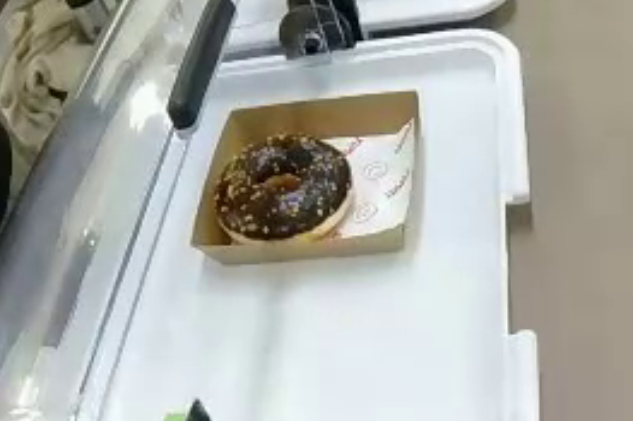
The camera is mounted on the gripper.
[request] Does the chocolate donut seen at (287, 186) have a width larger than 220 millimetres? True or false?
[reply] False
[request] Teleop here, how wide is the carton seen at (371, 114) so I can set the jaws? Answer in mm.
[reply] 146
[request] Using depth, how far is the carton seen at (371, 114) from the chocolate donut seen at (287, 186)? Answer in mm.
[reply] 88
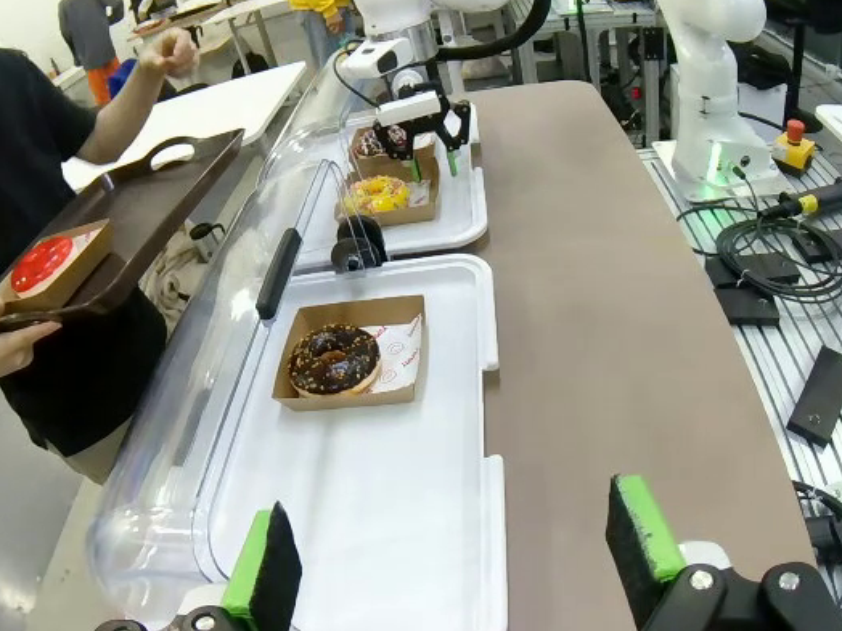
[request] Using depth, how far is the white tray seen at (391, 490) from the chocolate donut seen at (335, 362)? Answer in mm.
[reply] 148
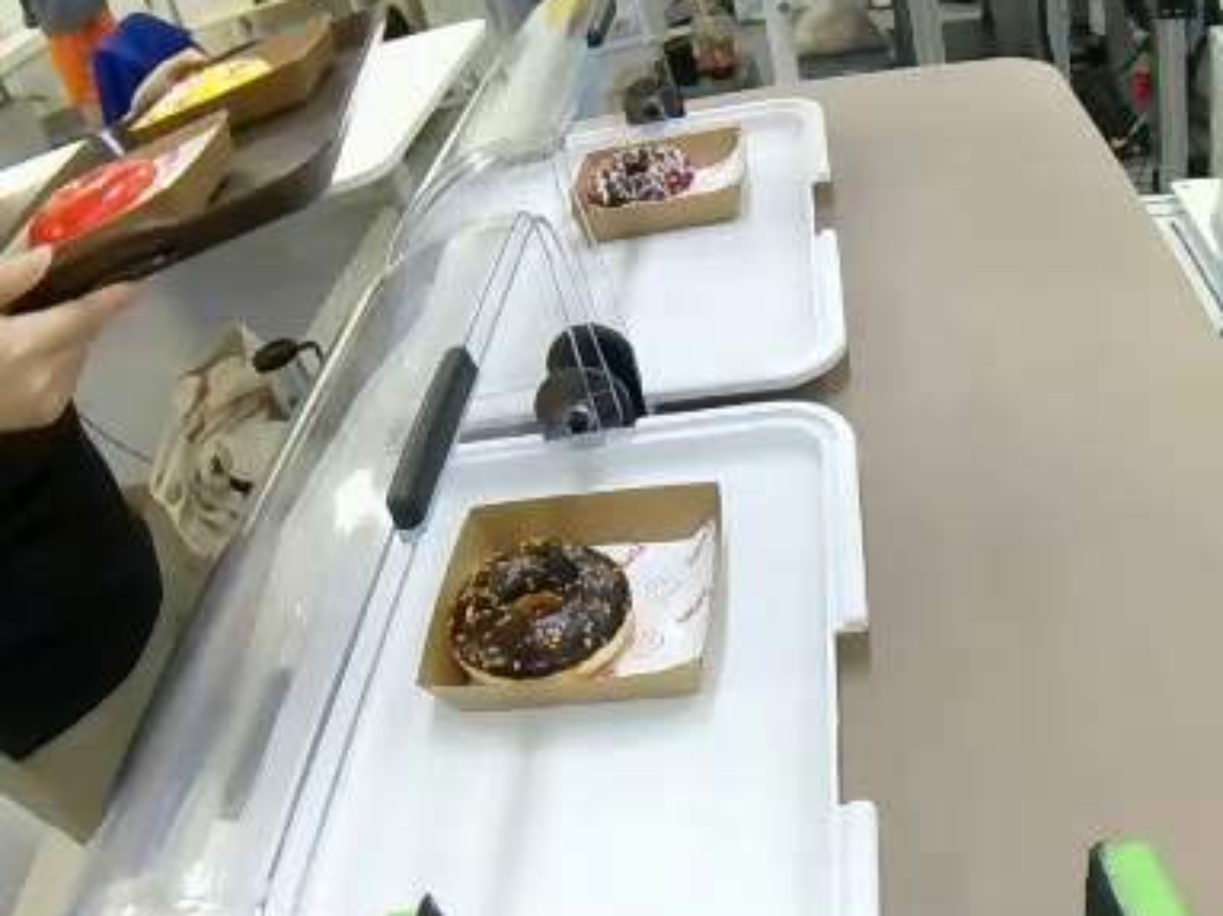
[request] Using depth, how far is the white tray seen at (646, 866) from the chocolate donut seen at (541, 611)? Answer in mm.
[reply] 148
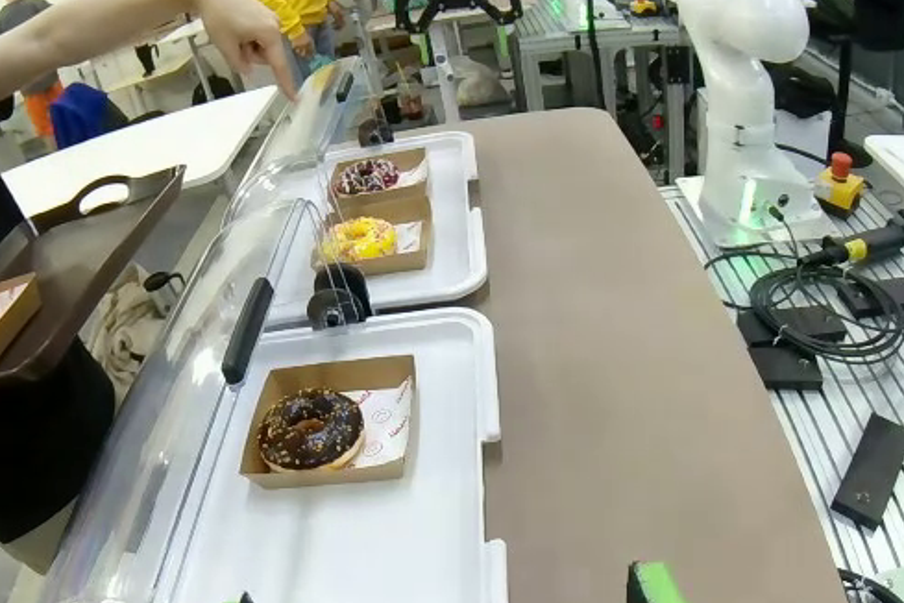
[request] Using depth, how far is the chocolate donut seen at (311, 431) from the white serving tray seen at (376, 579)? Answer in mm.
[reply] 148
